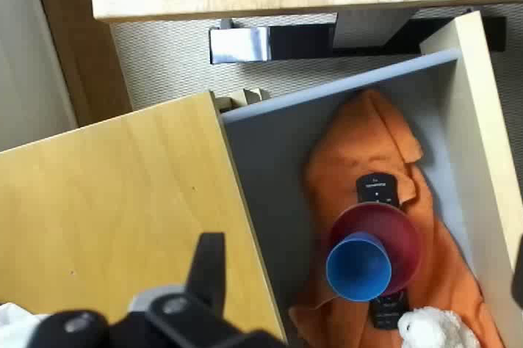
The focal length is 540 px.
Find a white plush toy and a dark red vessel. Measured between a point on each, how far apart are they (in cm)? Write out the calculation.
White plush toy: at (438, 341), depth ≈ 66.7 cm
Dark red vessel: at (408, 244), depth ≈ 68.8 cm
Difference in the image plane ≈ 12.2 cm
Depth difference = 68.8 - 66.7 = 2.1 cm
Total distance = √(difference in the image plane² + depth difference²) = √(12.2² + 2.1²) = 12.4 cm
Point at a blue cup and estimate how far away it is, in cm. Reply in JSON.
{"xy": [358, 268], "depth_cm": 68.0}
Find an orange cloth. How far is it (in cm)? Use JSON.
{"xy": [350, 156], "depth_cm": 71.2}
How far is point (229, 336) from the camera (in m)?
0.10
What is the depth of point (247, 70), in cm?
124.8
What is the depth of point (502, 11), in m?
1.20
